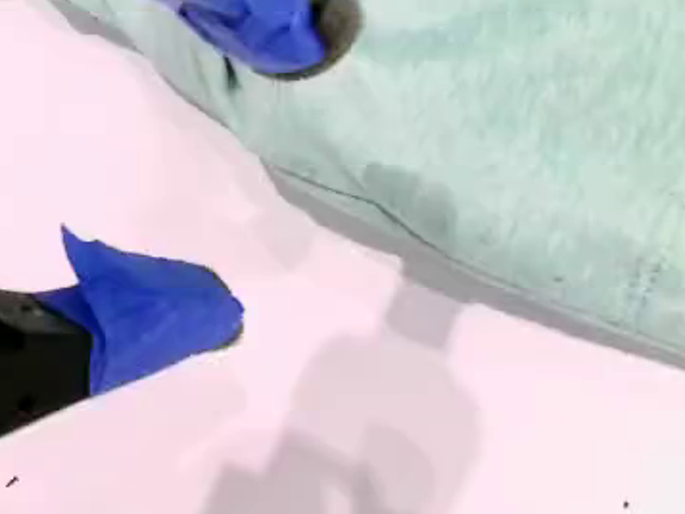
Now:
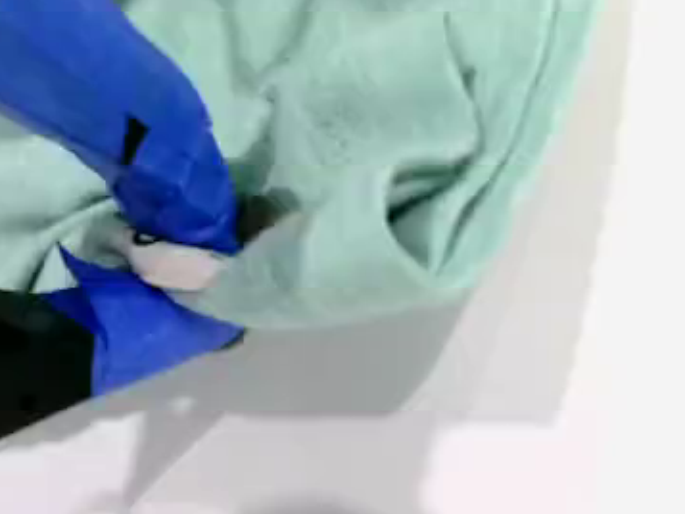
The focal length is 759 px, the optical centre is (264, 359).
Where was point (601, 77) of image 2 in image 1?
out of view
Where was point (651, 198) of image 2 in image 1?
out of view
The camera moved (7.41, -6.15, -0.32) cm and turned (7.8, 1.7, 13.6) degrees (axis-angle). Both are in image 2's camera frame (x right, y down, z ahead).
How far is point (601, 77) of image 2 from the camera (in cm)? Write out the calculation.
In image 1: out of view, so can't triangulate
Depth ~ 13.4 cm
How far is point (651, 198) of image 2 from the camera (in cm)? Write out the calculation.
In image 1: out of view, so can't triangulate
Depth ~ 13.0 cm
